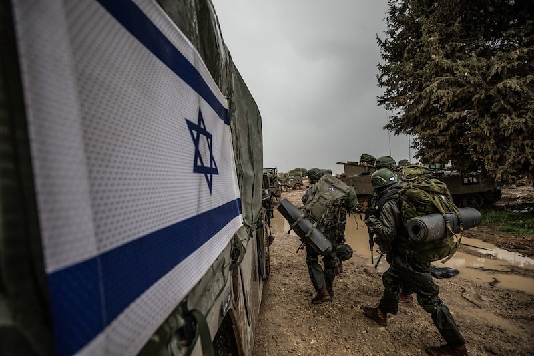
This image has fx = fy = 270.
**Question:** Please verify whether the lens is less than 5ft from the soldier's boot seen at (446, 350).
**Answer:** Nope

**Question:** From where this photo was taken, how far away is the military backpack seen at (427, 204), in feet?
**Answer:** Roughly 6.8ft

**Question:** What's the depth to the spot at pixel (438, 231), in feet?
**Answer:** Roughly 6.3ft

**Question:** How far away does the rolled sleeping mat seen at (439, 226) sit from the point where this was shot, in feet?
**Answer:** Roughly 6.4ft

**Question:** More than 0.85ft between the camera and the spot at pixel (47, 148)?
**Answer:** Yep

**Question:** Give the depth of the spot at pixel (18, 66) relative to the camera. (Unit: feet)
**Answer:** Roughly 1.9ft

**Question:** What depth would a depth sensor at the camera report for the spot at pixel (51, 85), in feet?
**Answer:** Roughly 1.9ft

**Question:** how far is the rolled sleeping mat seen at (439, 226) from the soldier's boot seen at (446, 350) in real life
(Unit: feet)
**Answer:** Roughly 3.1ft

